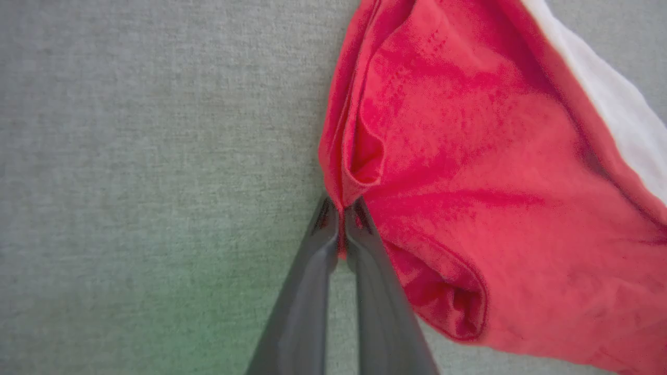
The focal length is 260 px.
What's the camera's distance to pixel (200, 53)?
Answer: 11.1 cm
How far is pixel (102, 58) away from pixel (134, 63)?
Answer: 1.2 cm
Tell me the distance from the viewpoint to pixel (205, 295).
Answer: 11.0 cm
Calculate the distance from pixel (152, 96) to pixel (86, 323).
Answer: 9.8 cm
